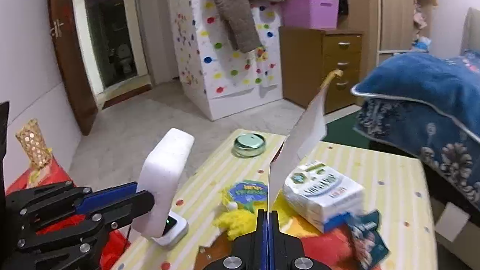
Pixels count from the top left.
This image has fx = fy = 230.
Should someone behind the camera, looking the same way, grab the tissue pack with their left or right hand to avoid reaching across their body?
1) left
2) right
2
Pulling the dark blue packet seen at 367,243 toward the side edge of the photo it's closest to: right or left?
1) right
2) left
1
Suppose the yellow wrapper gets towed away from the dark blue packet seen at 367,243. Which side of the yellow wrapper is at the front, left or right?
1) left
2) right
1
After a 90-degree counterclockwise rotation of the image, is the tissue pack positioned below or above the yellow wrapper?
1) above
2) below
1
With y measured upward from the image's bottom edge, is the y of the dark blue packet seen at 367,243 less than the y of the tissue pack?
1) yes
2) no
1
